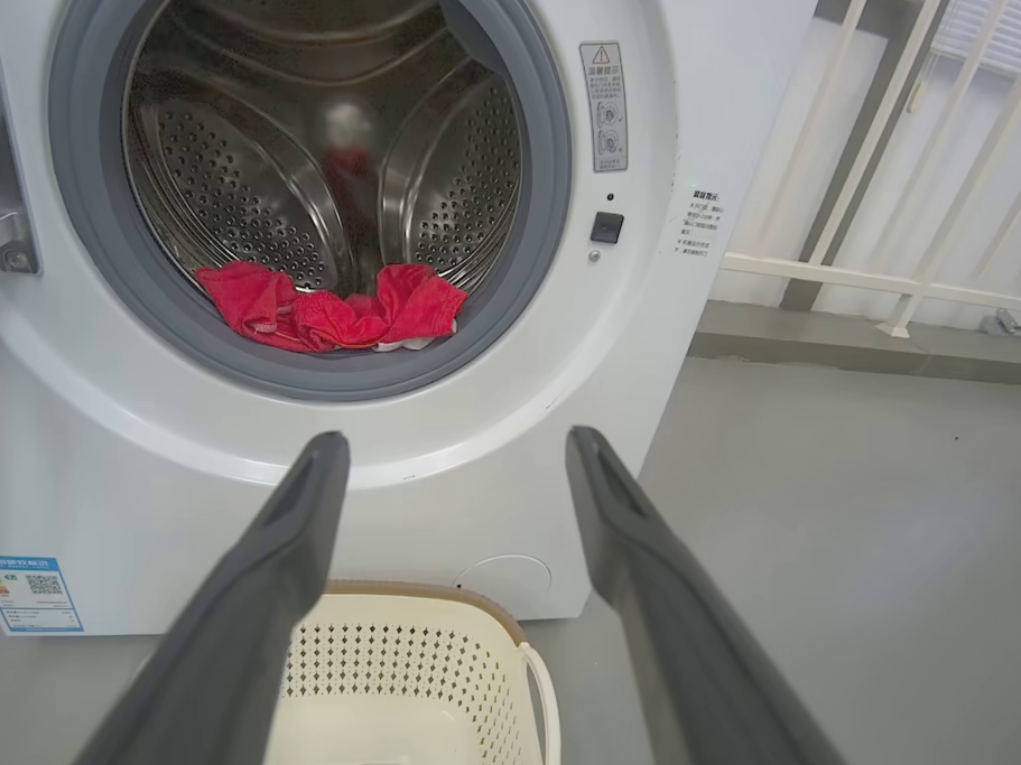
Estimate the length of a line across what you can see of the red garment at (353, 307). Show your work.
Actual size: about 21.2 cm
Edges: (217, 305), (458, 310)
Apparent size = sqrt((458 - 217)^2 + (310 - 305)^2) = 241 px
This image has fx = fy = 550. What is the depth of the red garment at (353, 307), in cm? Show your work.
Depth = focal length * actual size / apparent size = 550 * 21.2 / 241 = 48.4 cm
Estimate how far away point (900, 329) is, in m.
1.62
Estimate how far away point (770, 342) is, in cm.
147.1
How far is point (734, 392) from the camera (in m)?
1.32
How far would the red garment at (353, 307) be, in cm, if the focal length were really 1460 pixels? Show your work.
Depth = focal length * actual size / apparent size = 1460 * 21.2 / 241 = 128.4 cm
